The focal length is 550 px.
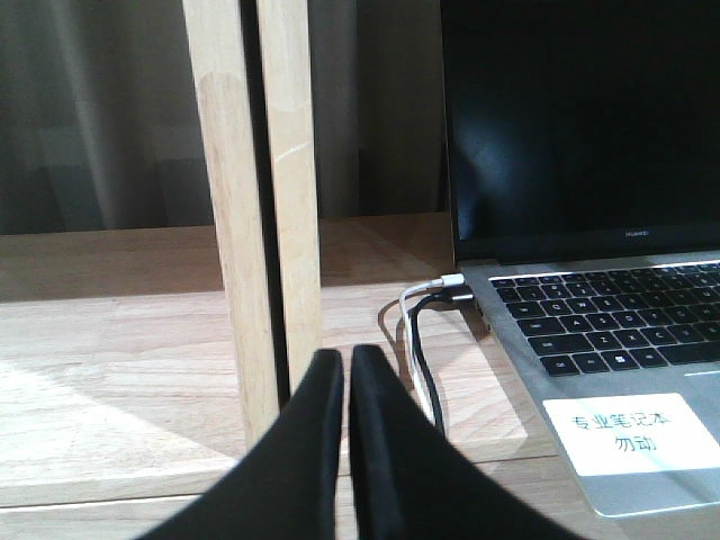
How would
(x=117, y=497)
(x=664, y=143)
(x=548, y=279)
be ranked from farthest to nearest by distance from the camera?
(x=664, y=143), (x=548, y=279), (x=117, y=497)

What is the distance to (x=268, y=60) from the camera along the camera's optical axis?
20.2 cm

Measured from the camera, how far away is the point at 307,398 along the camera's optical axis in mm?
93

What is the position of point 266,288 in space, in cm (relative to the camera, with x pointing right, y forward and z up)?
(-3.6, 24.5, -1.9)

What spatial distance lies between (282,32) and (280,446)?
159mm

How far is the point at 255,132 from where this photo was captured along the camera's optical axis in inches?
8.66

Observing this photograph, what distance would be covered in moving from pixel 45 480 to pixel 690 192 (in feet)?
1.628

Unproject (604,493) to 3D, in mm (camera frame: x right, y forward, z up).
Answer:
(119, 261, -115)

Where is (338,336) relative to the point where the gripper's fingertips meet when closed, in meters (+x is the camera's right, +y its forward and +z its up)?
(-0.008, 0.266, -0.033)

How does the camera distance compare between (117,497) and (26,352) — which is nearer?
(117,497)

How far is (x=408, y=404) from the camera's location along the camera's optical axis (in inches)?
3.57

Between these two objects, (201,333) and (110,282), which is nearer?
(201,333)

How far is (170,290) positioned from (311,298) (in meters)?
0.226

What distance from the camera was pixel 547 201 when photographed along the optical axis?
45.0 cm

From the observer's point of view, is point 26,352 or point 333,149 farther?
point 333,149

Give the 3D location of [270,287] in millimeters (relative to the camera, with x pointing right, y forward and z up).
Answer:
(-35, 250, -18)

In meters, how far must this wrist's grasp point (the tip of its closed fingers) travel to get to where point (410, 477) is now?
0.051

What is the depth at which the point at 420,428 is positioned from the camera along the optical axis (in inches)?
3.29

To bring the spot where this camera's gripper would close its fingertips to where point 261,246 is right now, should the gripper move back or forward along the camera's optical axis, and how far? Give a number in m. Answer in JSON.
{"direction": "forward", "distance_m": 0.115}

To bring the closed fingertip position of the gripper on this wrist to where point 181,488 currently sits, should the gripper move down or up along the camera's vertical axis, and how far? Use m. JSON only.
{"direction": "down", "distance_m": 0.096}

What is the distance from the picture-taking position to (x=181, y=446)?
30.1 cm

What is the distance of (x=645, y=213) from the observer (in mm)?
460

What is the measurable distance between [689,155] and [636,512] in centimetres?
31.9

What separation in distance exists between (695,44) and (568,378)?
29.5 centimetres

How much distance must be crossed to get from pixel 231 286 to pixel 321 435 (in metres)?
0.163

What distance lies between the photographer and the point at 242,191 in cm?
22.1

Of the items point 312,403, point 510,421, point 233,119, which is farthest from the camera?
point 510,421
